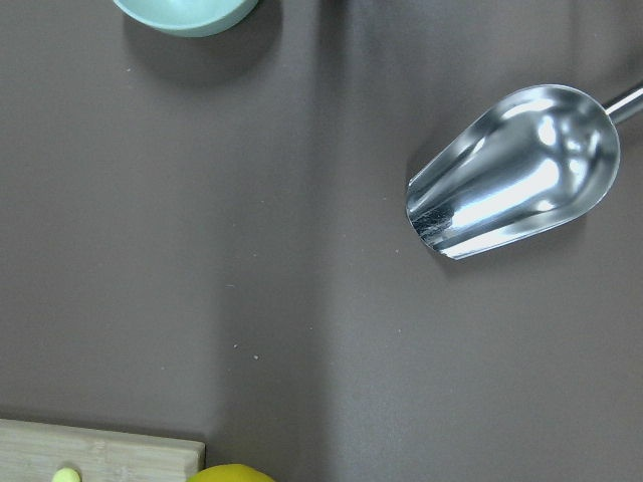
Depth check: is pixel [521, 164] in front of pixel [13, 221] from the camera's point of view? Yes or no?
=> yes
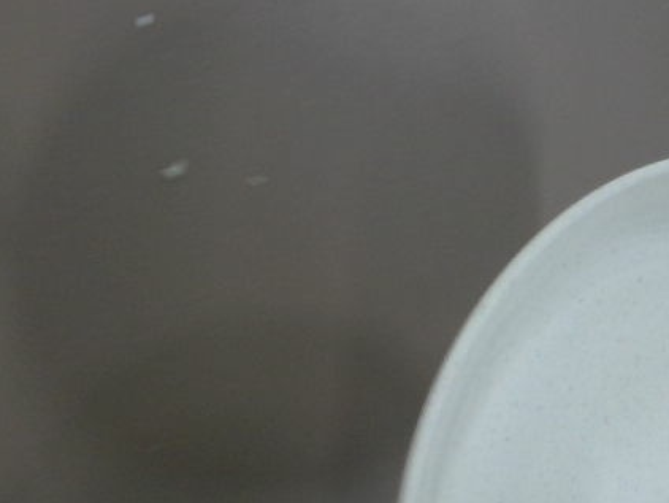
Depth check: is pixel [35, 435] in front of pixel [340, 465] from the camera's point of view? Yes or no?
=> yes
